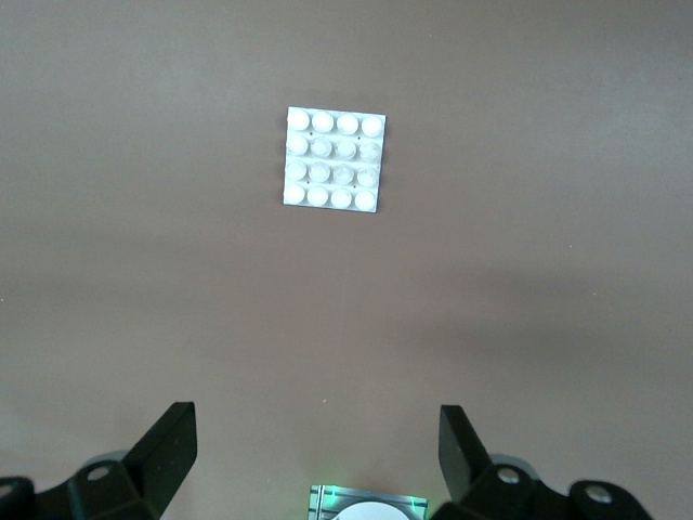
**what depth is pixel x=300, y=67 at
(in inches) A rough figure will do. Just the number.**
21

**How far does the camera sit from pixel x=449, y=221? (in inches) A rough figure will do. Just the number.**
23

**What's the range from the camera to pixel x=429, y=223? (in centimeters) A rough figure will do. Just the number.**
58

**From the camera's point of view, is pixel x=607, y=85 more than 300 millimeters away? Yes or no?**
Yes

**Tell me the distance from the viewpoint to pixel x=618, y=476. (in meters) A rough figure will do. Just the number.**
0.66

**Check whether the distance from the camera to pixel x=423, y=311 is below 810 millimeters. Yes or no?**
Yes

